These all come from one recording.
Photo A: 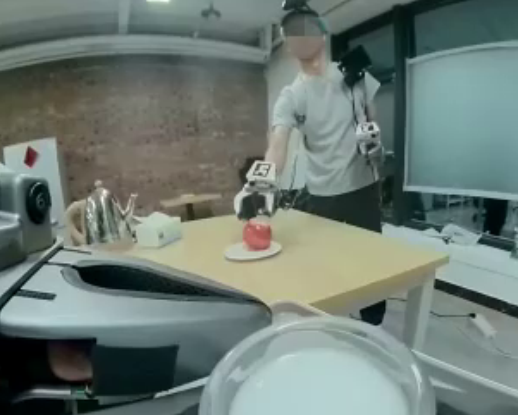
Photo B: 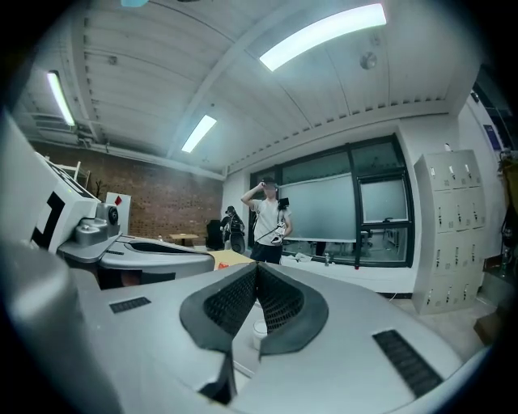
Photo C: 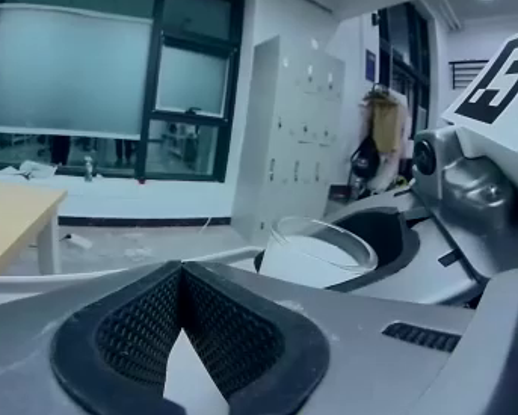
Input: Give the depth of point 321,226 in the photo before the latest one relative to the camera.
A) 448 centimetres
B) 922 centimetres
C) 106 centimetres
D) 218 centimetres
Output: D
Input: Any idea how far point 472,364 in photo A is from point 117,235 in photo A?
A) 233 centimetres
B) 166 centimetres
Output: B
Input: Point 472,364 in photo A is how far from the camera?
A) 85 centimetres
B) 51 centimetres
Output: A
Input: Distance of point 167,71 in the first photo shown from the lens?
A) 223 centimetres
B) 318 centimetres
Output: B
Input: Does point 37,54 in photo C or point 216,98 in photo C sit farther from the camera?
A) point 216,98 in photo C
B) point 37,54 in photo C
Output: A
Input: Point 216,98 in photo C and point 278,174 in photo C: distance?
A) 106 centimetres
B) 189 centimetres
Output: A
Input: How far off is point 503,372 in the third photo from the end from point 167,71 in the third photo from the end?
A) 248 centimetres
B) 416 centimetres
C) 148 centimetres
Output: B
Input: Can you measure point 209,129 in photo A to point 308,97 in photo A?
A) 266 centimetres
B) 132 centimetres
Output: A
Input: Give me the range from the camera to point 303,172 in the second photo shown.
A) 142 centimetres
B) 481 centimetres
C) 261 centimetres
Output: C
